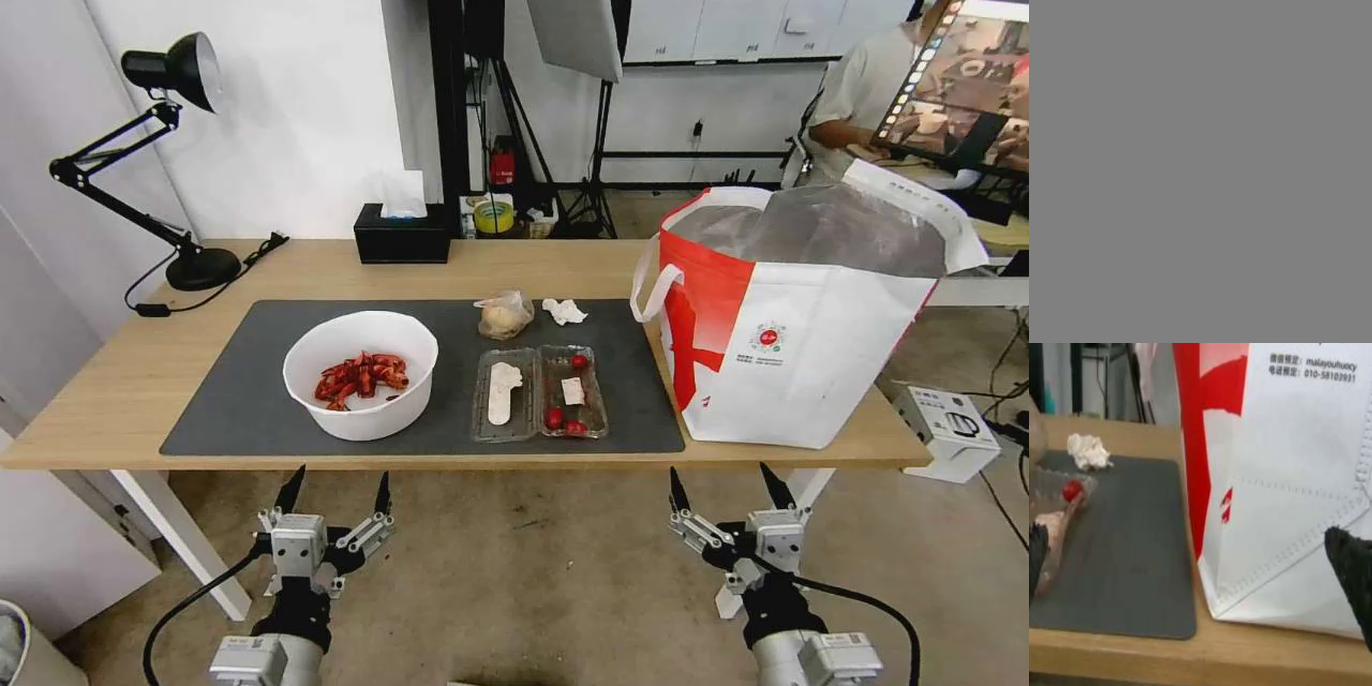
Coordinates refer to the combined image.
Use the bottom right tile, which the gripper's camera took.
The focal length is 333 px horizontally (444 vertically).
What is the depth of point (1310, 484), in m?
0.245
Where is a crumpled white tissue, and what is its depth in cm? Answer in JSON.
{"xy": [1088, 452], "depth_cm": 55.6}
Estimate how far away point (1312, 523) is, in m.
0.249
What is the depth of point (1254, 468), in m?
0.254
